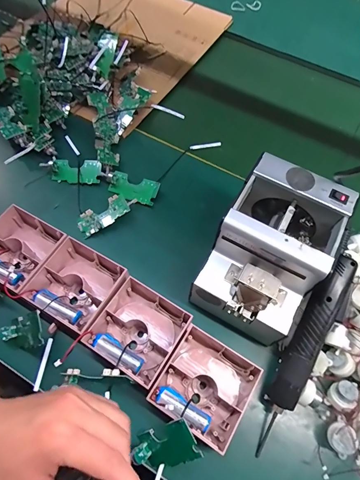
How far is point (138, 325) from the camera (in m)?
0.39
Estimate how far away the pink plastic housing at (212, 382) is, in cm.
38.5
